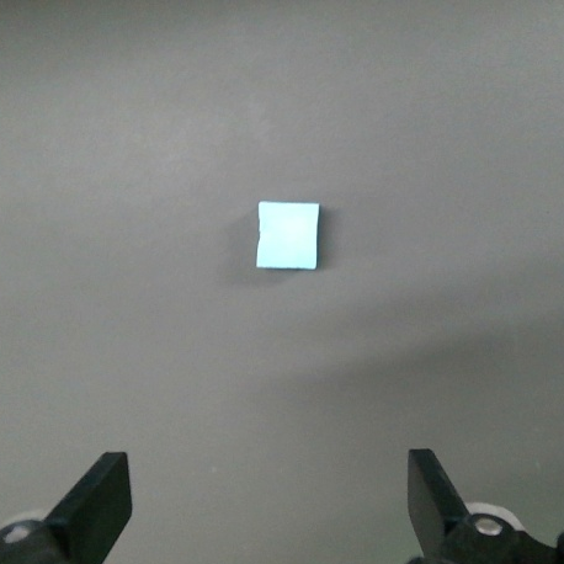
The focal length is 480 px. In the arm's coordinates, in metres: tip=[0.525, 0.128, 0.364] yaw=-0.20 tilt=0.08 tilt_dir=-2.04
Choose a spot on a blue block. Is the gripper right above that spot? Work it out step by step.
Blue block: at (287, 224)
Where the gripper would land: (298, 301)
Offset right in the image ≈ -0.007 m
Offset up in the image ≈ 0.084 m
Image right, in the arm's axes = (cos(yaw), sin(yaw)) = (cos(-0.20), sin(-0.20)) = (0.980, -0.199)
Image up, in the arm's axes = (-sin(yaw), cos(yaw)) = (0.199, 0.980)
Move = offset right · image right + offset up · image up = -0.007 · (0.980, -0.199) + 0.084 · (0.199, 0.980) = (0.010, 0.084) m
Goal = tip + move = (0.525, 0.128) + (0.010, 0.084) = (0.535, 0.212) m
Distance to move = √(0.010² + 0.084²) = 0.085 m
Lined up (within 0.02 m)? 0.085 ≥ 0.02, so no
